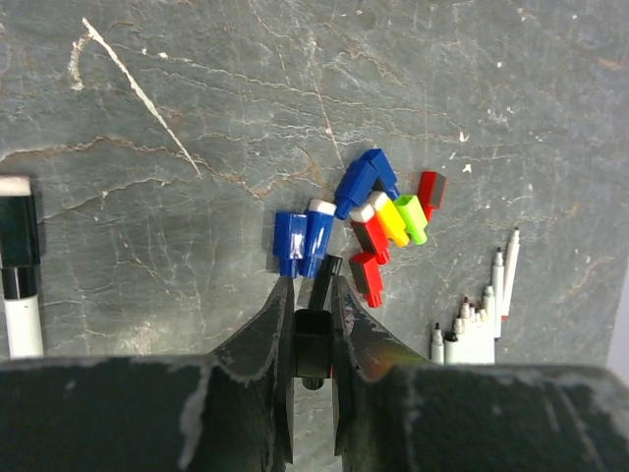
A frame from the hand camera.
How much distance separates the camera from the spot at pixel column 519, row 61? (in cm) I'd estimate 32.1 centimeters.
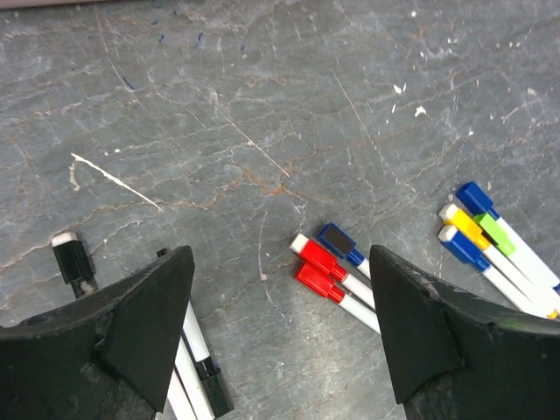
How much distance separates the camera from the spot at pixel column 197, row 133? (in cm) I'd estimate 23.7 centimeters.
